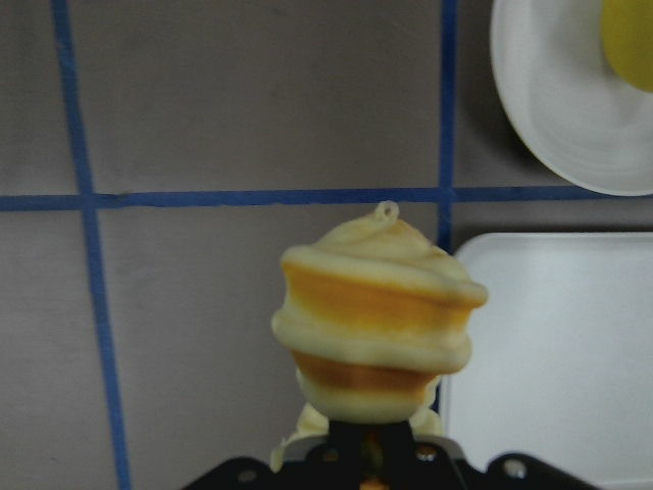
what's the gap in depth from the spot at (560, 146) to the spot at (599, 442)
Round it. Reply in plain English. The depth gap between the spot at (560, 146) and the farther spot at (599, 442) is 2 inches.
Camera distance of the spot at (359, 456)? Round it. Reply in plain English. The camera sees the spot at (359, 456) at a depth of 5 inches.
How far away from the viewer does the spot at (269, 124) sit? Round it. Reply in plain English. The estimated depth of the spot at (269, 124) from the camera is 12 inches.
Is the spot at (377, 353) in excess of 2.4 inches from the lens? Yes
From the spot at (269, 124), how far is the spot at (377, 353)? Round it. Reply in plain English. The distance separating the spot at (269, 124) and the spot at (377, 353) is roughly 9 inches.
